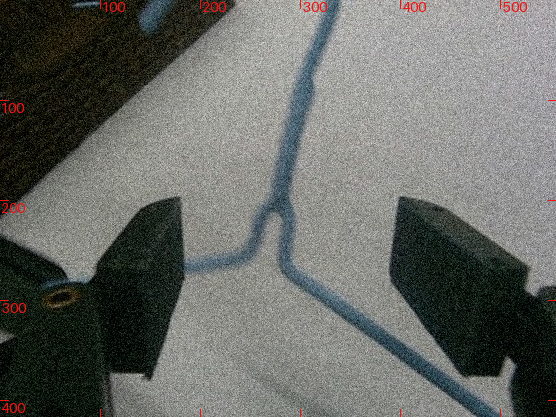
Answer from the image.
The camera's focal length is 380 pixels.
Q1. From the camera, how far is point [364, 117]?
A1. About 27.2 centimeters from the camera.

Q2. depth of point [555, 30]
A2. The camera is 28.3 centimeters from point [555, 30].

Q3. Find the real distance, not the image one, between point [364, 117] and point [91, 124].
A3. Estimated: 23.3 centimeters.

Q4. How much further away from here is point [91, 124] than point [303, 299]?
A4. I'd say 12.1 centimeters.

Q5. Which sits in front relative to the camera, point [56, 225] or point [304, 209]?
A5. Going with point [304, 209].

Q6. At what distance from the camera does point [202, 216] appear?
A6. Around 25.1 centimeters.

